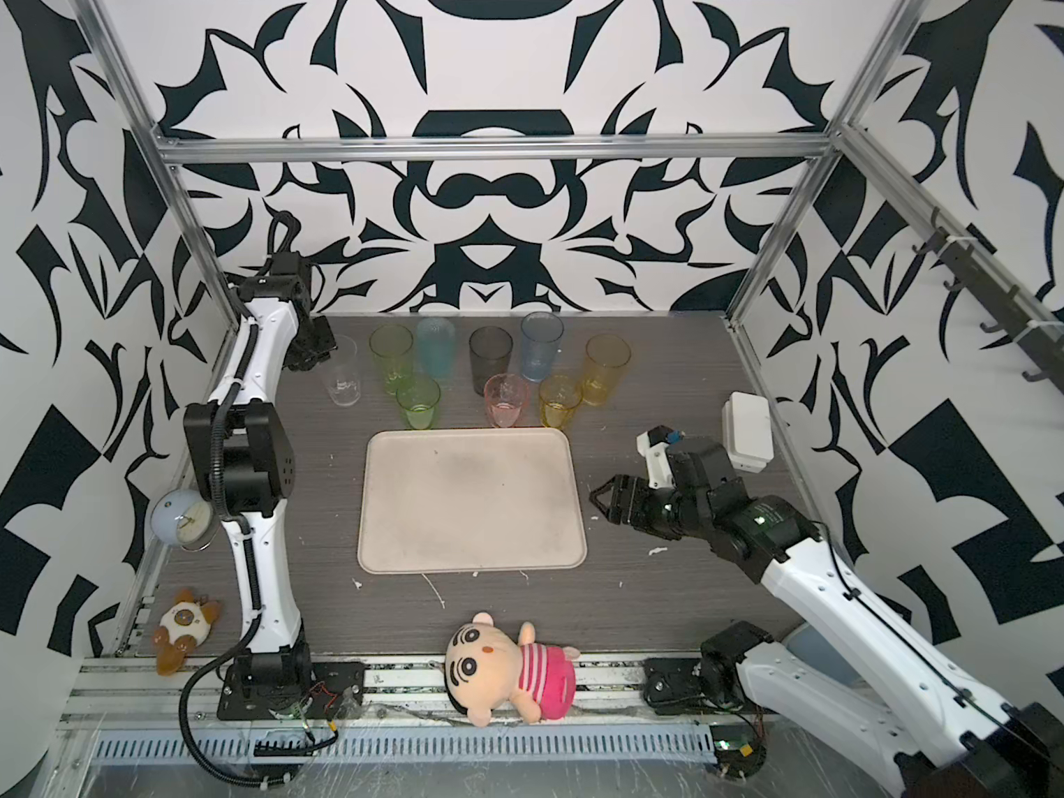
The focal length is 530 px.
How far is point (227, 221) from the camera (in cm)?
108.5
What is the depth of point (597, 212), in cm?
109.2
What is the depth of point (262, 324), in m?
0.660
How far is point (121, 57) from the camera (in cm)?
84.0
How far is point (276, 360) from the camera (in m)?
0.667
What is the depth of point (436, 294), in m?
1.246
